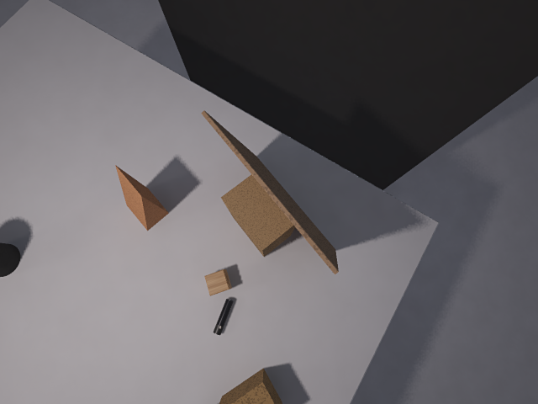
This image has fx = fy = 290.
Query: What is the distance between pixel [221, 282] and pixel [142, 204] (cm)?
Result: 13.5
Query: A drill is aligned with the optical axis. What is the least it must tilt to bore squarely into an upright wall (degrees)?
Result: 76
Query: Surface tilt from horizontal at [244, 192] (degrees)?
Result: 0
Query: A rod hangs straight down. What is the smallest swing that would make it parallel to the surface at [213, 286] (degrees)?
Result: 90
